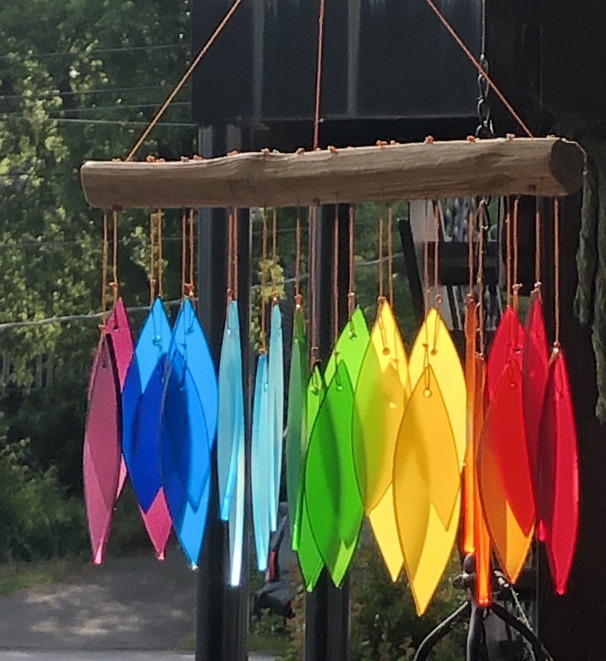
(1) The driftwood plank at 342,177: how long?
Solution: 25.3 centimetres or so.
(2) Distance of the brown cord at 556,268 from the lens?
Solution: About 83.6 centimetres from the camera.
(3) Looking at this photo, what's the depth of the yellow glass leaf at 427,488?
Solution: 76.5 centimetres.
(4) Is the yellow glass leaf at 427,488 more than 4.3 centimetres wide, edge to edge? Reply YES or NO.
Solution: NO.
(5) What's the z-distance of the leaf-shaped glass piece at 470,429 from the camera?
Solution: 76.9 centimetres.
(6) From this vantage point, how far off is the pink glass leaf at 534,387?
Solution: I'd say 75.8 centimetres.
